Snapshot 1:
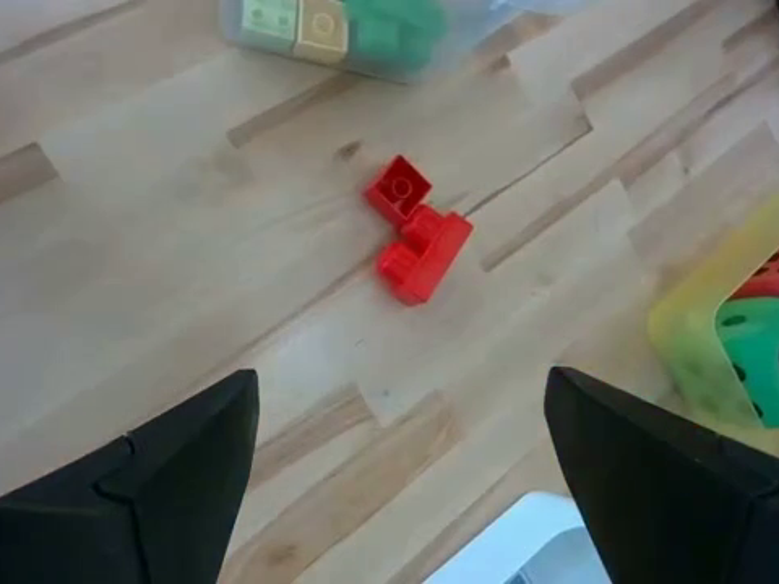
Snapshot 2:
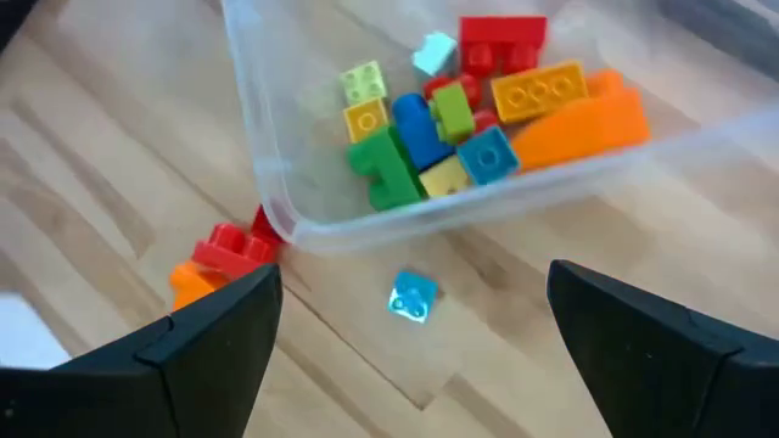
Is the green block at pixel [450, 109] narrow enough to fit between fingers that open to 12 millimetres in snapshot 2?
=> no
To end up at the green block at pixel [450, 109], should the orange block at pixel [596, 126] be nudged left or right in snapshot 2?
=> left
